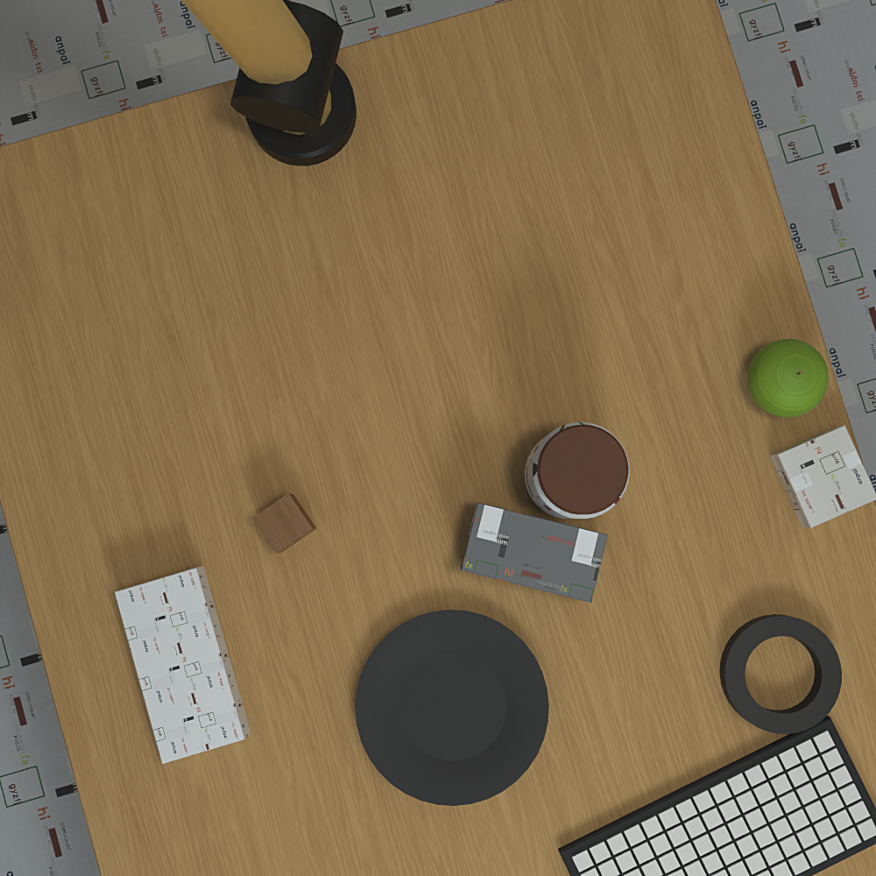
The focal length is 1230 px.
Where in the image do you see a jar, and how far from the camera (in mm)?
(577,471), 1113 mm

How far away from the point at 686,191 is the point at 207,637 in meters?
0.663

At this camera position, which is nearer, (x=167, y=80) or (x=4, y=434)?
(x=4, y=434)

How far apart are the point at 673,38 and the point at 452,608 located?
0.633 meters

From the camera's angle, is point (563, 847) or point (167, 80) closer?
point (563, 847)

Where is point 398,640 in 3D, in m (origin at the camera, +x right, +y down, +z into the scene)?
(-0.040, 0.202, 1.224)

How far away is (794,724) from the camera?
1.208 meters

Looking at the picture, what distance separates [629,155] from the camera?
4.168 ft

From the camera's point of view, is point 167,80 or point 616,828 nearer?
point 616,828

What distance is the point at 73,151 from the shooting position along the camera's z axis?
127.2cm

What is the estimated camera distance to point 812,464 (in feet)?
4.001

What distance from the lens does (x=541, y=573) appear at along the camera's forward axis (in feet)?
3.844

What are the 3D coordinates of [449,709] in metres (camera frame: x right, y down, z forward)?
(0.012, 0.273, 1.230)

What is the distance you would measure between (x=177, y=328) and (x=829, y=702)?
2.472ft

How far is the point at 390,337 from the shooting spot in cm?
125.9

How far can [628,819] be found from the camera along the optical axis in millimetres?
1212

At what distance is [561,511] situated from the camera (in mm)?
1127

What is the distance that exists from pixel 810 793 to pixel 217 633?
0.606 metres
